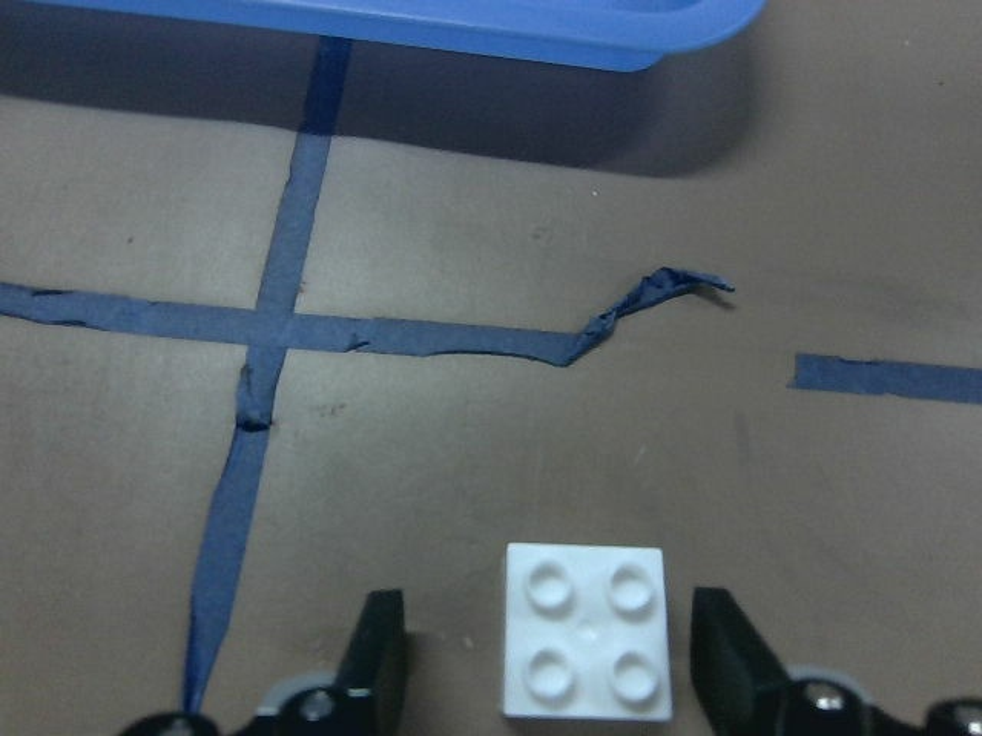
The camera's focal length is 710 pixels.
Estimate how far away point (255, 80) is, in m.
0.22
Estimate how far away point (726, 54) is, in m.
0.23
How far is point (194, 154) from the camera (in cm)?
20.6
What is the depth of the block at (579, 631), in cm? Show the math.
Physical size ≈ 3.2 cm
Endpoints: (505, 630), (666, 634)
Size in pixels = √((666 − 505)² + (634 − 630)²) = 161 px
Depth = focal length × physical size ÷ size in pixels = 710 × 3.2 ÷ 161 = 14.1 cm
